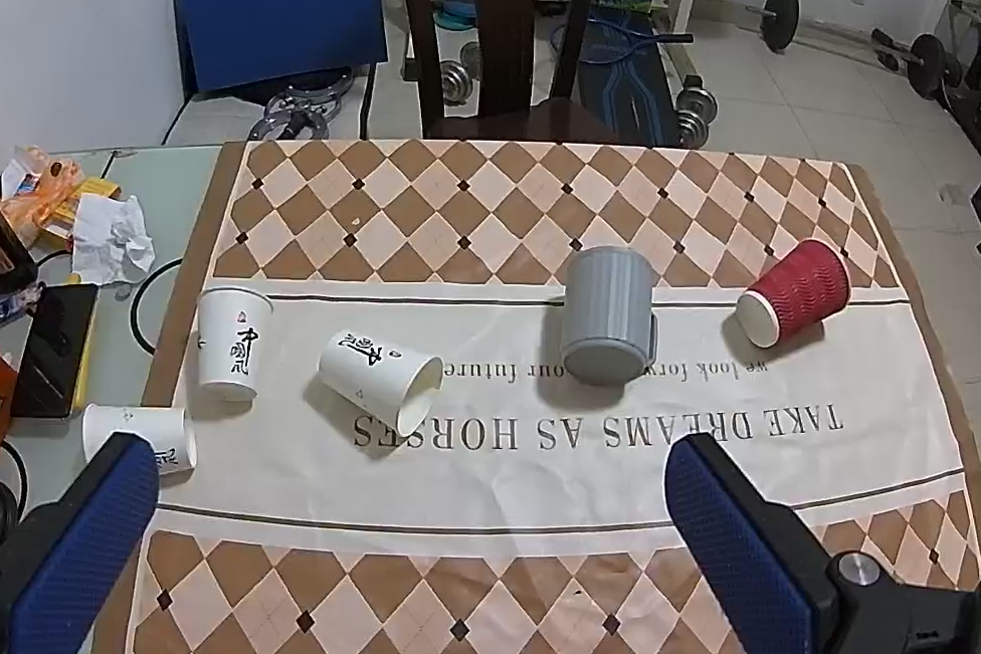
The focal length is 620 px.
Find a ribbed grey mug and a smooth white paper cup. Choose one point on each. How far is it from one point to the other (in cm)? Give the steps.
Ribbed grey mug: at (603, 311), depth ≈ 49.3 cm
Smooth white paper cup: at (376, 380), depth ≈ 47.7 cm
Offset across the image ≈ 19.3 cm
Depth offset = 49.3 - 47.7 = 1.6 cm
Distance = sqrt(offset across the image^2 + depth offset^2) = sqrt(19.3^2 + 1.6^2) = 19.4 cm
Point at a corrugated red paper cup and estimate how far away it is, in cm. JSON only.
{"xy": [795, 293], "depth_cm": 50.6}
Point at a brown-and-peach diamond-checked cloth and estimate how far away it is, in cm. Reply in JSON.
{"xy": [505, 629], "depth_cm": 40.1}
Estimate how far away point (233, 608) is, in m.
0.414
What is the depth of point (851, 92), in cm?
202.6
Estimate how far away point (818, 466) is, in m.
0.459
